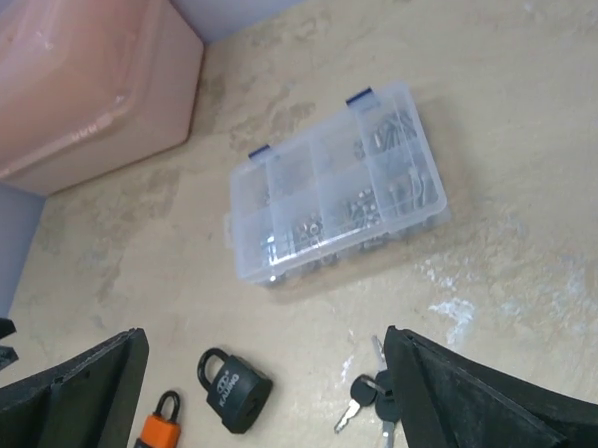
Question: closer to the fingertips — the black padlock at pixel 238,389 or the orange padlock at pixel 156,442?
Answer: The black padlock

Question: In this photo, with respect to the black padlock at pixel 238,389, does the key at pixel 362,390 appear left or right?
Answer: Right

